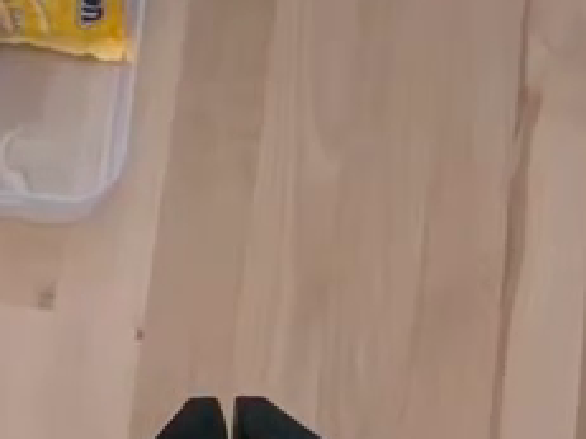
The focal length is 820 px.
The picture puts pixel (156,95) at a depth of 43.5 centimeters.
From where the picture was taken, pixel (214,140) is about 43.8 centimeters away.
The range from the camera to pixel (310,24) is 46.5 centimeters.
